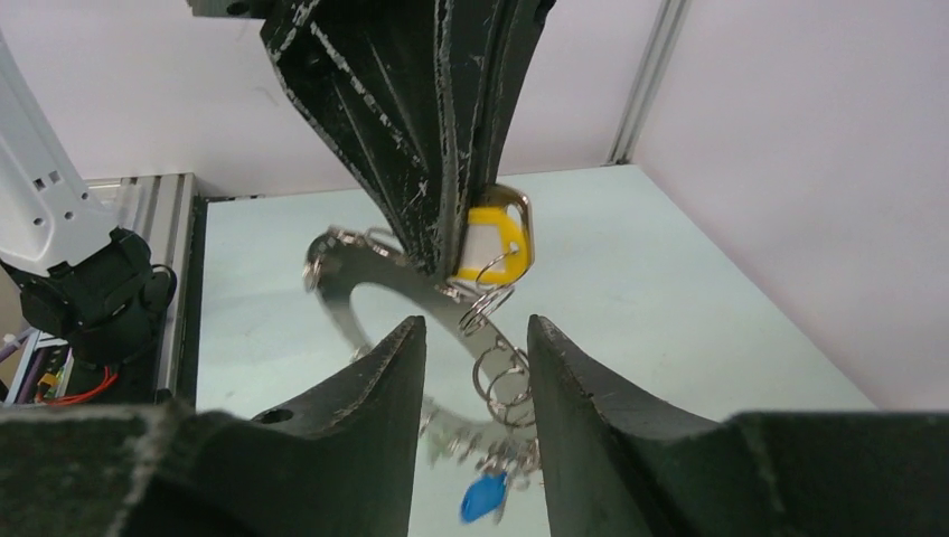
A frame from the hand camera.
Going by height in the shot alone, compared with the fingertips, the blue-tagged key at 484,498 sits lower.
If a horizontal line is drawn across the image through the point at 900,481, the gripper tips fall above it.
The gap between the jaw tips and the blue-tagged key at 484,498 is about 0.323m.
